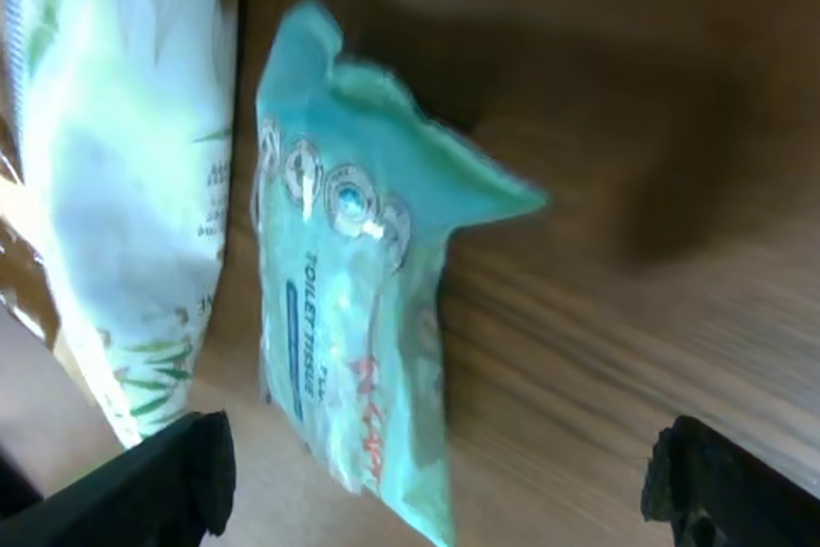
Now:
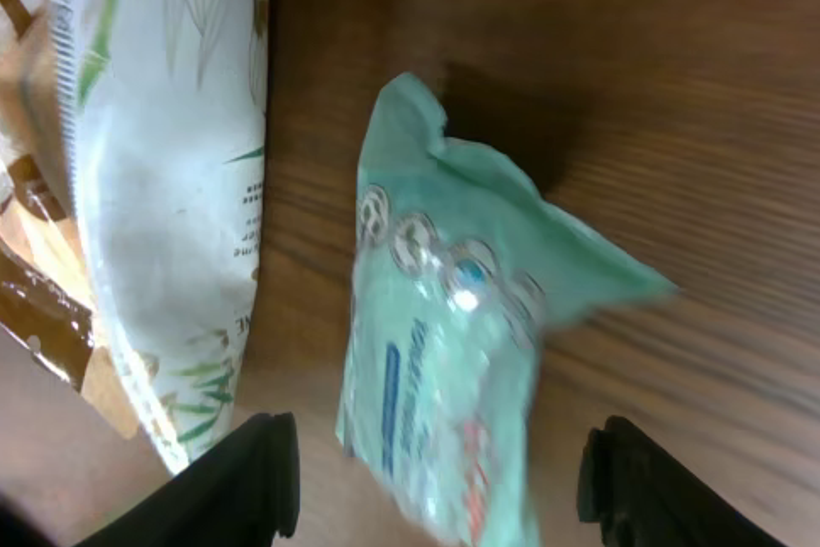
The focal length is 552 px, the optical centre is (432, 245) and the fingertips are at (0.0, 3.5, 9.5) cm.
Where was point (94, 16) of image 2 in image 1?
out of view
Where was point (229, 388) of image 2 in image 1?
[186, 365]
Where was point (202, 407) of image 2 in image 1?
[155, 383]
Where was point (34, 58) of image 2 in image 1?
[1, 18]
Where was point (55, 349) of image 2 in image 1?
[30, 306]
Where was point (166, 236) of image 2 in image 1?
[122, 211]
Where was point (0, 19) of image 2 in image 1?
out of view
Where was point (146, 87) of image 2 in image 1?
[97, 62]
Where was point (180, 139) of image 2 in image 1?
[136, 116]
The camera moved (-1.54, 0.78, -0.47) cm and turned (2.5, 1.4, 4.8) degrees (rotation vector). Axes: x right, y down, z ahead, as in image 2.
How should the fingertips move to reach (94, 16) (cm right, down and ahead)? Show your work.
Match in image 1: out of view, so can't triangulate
Depth ≈ 12.1 cm
Right of the camera = (x - centre x) × depth / focal length = (94 - 432) × 12.1 / 552 = -7.4 cm
Down from the camera = (y - centre y) × depth / focal length = (16 - 245) × 12.1 / 552 = -5.0 cm
Offset = (right, down, depth) - fingertips = (-7.4, -5.0, 12.1) - (0.0, 3.5, 9.5) = (-7.4, -8.5, 2.6) cm
Between the fingers? no
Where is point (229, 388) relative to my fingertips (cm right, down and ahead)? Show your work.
Match in image 1: (186, 365)
Lens distortion: small
With the camera's turn undone = (186, 365) rotated by (-2.5, -1.4, -4.8) degrees = (179, 413)
Disparity in x = 179 - 229 = -50 px
Pixels from centre = 179 - 432 = -253 px
Depth = (focal length × move right - pixels from centre × move ahead) / disparity = (552 × (-1.54) - (-253) × (-0.47)) / (-50) = (-850.08 - 118.91) / (-50) = -968.99 / (-50) = 19.4 cm
Right of the camera = (x - centre x) × depth / focal length = (229 - 432) × 19.4 / 552 = -7.1 cm
Down from the camera = (y - centre y) × depth / focal length = (388 - 245) × 19.4 / 552 = 5.0 cm
Offset = (right, down, depth) - fingertips = (-7.1, 5.0, 19.4) - (0.0, 3.5, 9.5) = (-7.1, 1.5, 9.9) cm
Between the fingers? no
